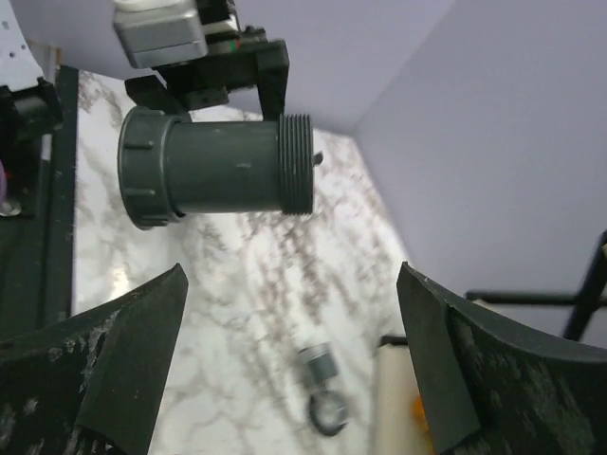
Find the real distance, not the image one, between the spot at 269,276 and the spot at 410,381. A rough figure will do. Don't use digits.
Three hundred eighteen millimetres.
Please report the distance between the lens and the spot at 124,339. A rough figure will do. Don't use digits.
Ninety-eight millimetres.
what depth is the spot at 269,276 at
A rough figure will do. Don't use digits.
Six hundred seventy-four millimetres.
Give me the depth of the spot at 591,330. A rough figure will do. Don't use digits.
Six hundred eight millimetres.
